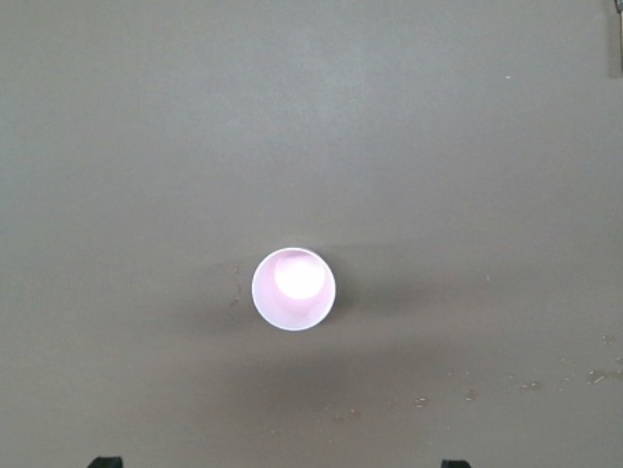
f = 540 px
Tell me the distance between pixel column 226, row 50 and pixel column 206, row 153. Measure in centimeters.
About 10.2 centimeters apart.
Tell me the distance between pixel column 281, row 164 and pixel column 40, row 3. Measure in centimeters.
About 28.4 centimeters apart.
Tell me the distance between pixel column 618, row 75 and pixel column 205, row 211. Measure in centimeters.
About 43.3 centimeters apart.
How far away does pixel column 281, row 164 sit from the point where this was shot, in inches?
Approximately 21.7 inches.
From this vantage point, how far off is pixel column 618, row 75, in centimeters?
53.0 centimeters from the camera.
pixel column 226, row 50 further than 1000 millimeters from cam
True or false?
False.
